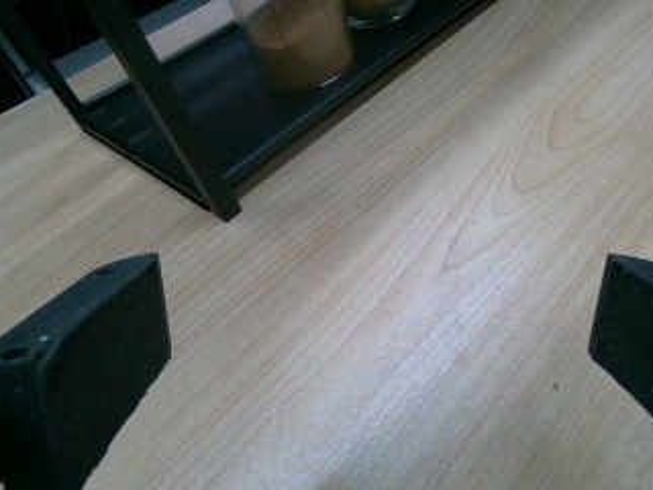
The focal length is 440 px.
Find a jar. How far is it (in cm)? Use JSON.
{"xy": [298, 35], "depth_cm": 22.3}
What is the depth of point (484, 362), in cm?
11.9
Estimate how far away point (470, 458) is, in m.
0.103
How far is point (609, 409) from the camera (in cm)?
10.3
